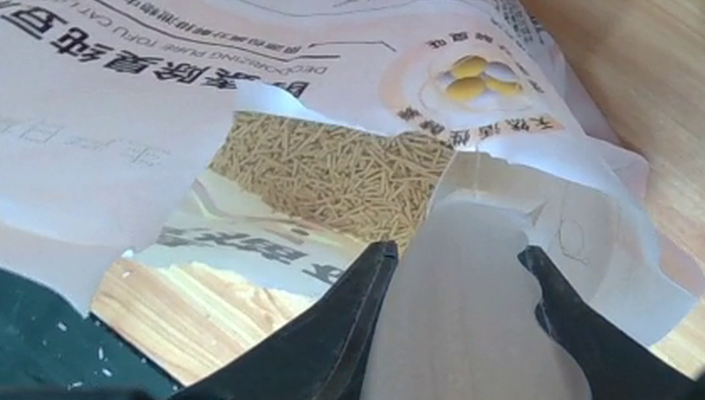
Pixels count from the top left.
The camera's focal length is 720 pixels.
1. What's the camera depth reading for pixel 121,357?
A. 70.0 cm
B. 47.4 cm
C. 103.1 cm
D. 32.2 cm
B. 47.4 cm
2. Distance, pixel 534,192 to pixel 148,153?
A. 12.6 cm
B. 3.5 cm
C. 5.4 cm
D. 8.2 cm
D. 8.2 cm
3. distance from camera to pixel 17,4?
A. 19.1 cm
B. 10.2 cm
C. 5.5 cm
D. 35.8 cm
A. 19.1 cm
4. Please report the distance between the lens and pixel 148,153.
A. 55.4 cm
B. 27.9 cm
C. 7.1 cm
D. 14.0 cm
D. 14.0 cm
5. Is pixel 120,147 nearer than 20 cm to the camera or not?
A. No
B. Yes
B. Yes
